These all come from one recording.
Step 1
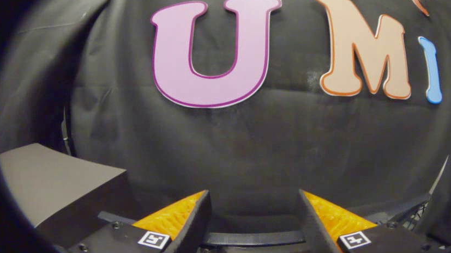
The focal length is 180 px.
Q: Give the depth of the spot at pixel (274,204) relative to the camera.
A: 0.389 meters.
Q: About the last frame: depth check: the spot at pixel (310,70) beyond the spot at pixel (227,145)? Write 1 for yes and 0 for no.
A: 0
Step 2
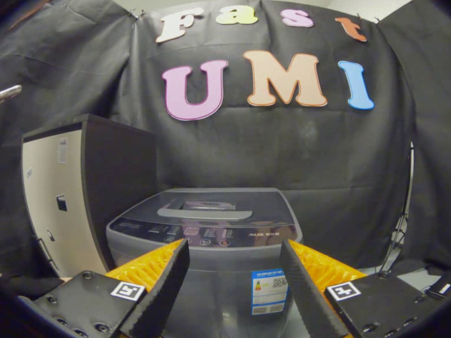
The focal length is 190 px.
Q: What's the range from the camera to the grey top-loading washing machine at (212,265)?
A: 0.267 meters.
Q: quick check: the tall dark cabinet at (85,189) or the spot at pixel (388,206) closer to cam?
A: The tall dark cabinet at (85,189).
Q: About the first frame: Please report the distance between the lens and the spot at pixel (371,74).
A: 0.277 meters.
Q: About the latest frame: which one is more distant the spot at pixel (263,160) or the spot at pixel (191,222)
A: The spot at pixel (263,160).
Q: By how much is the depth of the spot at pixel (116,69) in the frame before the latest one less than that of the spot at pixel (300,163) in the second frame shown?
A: 0.306 meters.
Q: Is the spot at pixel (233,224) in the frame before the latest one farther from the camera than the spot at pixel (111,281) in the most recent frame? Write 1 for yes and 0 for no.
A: 1
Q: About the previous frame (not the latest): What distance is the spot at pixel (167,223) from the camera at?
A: 0.094 meters.
